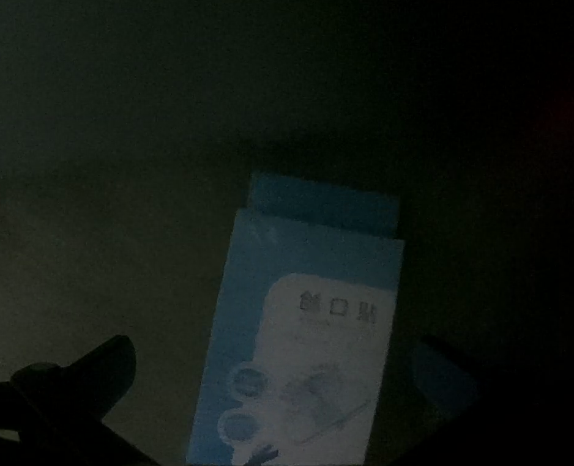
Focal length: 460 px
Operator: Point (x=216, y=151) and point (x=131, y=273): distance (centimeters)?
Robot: I'd say 6 cm.
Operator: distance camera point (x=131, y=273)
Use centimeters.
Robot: 19 cm from the camera.
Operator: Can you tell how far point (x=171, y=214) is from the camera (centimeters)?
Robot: Roughly 19 cm.
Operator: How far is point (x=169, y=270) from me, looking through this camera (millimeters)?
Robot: Looks like 190 mm.
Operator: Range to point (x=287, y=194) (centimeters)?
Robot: Point (x=287, y=194) sits about 19 cm away.
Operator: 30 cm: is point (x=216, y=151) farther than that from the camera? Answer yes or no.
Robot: No.
